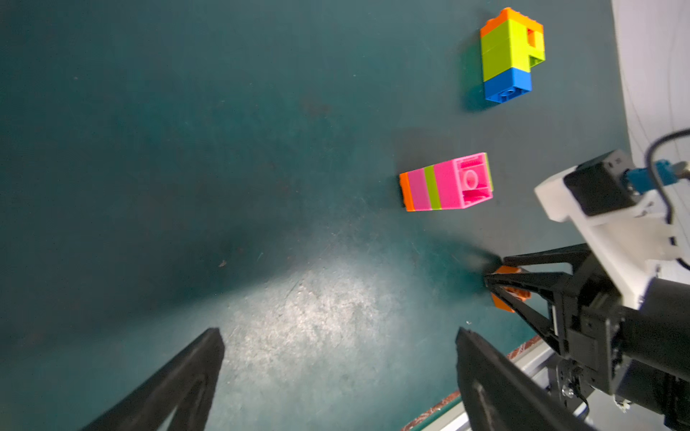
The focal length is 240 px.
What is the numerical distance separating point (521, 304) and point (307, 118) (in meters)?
0.250

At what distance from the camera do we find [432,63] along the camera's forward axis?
23.3 cm

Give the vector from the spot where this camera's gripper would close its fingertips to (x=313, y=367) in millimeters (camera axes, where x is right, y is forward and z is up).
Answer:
(-20, 75, -54)

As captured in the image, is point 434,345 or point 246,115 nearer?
point 246,115

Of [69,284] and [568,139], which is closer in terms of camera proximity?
[69,284]

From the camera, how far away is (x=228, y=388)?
0.147m

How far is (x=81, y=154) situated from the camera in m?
0.125

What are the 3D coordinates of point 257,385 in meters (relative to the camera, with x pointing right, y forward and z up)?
(-0.054, 0.154, -0.106)

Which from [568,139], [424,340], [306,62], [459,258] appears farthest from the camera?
[568,139]

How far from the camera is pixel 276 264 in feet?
0.535

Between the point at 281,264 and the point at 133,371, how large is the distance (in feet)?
0.301

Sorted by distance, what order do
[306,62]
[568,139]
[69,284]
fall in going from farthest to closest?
[568,139] > [306,62] > [69,284]

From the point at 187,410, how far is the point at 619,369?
0.255m

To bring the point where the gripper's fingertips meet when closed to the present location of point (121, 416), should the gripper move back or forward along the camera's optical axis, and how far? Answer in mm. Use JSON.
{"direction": "back", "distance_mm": 38}

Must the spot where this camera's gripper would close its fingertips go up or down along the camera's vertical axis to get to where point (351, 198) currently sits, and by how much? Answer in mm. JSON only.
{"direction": "up", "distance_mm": 58}

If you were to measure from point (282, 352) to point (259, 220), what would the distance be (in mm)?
85

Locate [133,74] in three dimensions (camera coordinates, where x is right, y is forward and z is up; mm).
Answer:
(-117, 135, 71)

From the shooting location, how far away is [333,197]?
0.183m

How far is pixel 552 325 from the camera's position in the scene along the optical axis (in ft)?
0.674

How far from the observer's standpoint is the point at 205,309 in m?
0.144

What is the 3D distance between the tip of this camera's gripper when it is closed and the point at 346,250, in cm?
9.2

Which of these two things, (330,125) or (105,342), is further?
(330,125)

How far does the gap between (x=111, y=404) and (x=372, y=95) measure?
247mm

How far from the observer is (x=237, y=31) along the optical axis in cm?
16.0

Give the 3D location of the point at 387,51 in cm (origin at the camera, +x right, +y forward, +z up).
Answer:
(4.1, 21.2, 13.0)

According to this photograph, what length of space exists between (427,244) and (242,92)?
0.186m

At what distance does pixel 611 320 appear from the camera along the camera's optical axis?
16.2 cm
